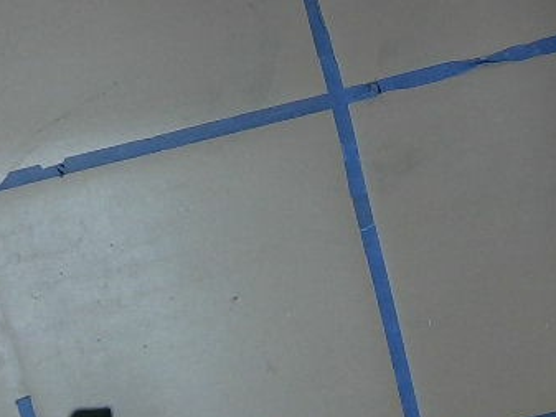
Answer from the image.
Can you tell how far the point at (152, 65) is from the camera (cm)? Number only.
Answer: 47
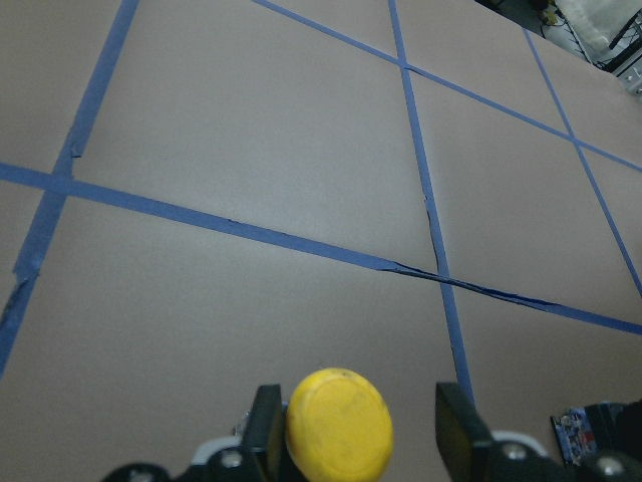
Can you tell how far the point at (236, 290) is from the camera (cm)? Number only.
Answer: 24
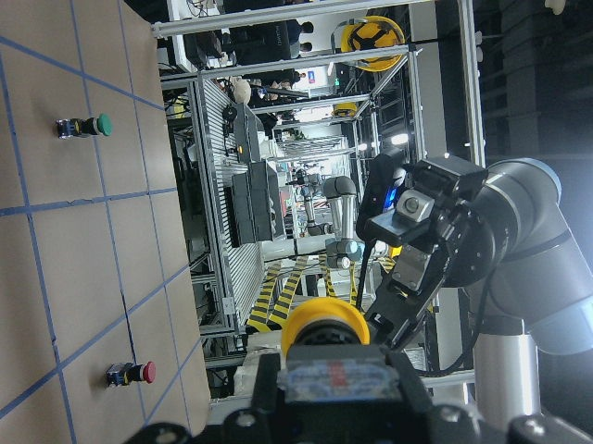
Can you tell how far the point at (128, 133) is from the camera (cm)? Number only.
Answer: 99
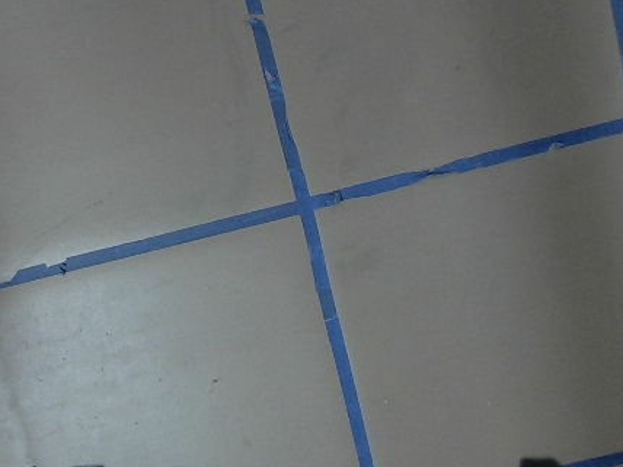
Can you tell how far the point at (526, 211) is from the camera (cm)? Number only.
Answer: 49
